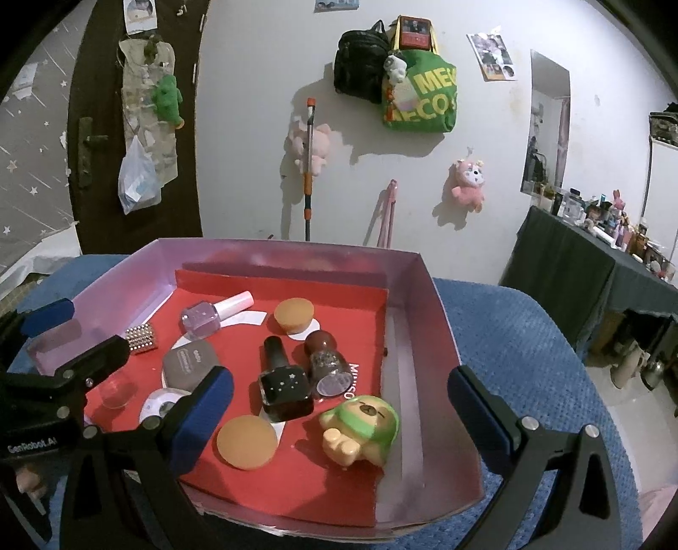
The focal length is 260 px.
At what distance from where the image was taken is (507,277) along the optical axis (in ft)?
4.258

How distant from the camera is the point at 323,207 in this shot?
4.098 ft

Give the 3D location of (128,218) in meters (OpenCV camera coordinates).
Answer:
(-0.873, -0.312, 0.776)

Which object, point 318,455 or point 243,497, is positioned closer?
point 243,497

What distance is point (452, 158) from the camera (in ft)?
3.394

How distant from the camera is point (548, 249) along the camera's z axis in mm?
931

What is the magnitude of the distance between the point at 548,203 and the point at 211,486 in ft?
5.152

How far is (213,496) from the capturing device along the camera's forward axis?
0.106 meters

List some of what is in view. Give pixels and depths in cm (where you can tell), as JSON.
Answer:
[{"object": "black backpack", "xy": [360, 65]}, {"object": "pink plush", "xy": [469, 184], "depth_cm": 100.4}, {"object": "green bag", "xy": [424, 99], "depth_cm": 77.9}]

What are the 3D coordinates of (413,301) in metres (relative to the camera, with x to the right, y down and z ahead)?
(0.069, 0.007, 0.235)

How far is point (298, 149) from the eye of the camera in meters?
1.021

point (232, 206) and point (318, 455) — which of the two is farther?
point (232, 206)

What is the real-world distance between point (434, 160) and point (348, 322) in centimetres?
112.7

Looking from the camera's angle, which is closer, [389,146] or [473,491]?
[473,491]

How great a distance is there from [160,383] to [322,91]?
1.265m

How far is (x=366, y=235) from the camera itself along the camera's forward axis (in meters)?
1.302

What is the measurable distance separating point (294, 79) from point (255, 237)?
2.875 ft

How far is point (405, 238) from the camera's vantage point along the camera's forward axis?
4.219ft
